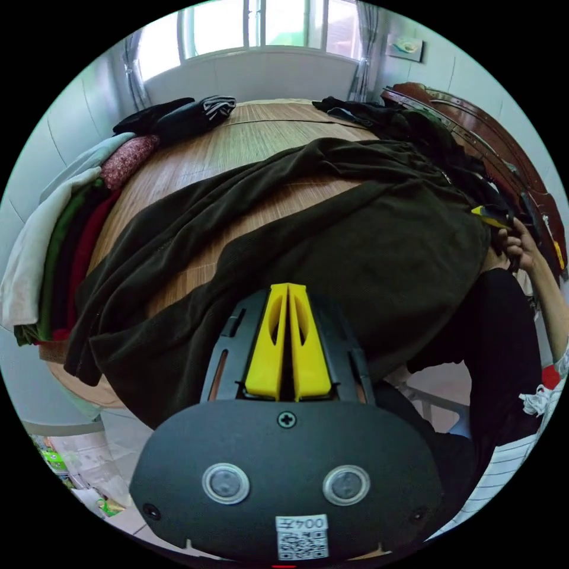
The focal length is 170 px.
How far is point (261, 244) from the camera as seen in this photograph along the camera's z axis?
202mm

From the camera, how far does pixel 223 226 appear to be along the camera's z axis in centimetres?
23.5

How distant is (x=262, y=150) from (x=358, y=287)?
424mm

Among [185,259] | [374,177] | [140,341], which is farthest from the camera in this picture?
[374,177]

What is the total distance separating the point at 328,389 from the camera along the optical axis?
2.40 inches

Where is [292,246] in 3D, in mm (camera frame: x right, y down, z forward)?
(6, -57, 214)

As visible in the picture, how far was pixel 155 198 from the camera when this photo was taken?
11.00 inches

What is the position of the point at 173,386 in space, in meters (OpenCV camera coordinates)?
(-0.136, 0.114, 0.152)

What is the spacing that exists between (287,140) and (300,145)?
55mm

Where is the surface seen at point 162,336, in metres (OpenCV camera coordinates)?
(-0.151, 0.055, 0.164)

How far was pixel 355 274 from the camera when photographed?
0.678ft

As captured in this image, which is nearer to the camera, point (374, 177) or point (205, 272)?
point (205, 272)

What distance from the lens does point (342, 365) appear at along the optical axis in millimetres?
69

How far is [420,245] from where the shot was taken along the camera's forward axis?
0.233 m

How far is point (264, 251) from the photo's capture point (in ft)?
0.663

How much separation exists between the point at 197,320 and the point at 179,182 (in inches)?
13.89

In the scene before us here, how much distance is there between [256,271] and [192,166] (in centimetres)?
38.9

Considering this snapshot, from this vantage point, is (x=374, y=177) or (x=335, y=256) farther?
(x=374, y=177)

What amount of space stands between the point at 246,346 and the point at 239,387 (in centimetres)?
2.1

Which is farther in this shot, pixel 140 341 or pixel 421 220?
pixel 421 220

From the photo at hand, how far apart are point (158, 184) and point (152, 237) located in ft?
0.793

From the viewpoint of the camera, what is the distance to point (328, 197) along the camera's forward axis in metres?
0.269

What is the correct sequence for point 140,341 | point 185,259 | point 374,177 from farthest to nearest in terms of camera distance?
point 374,177 → point 185,259 → point 140,341
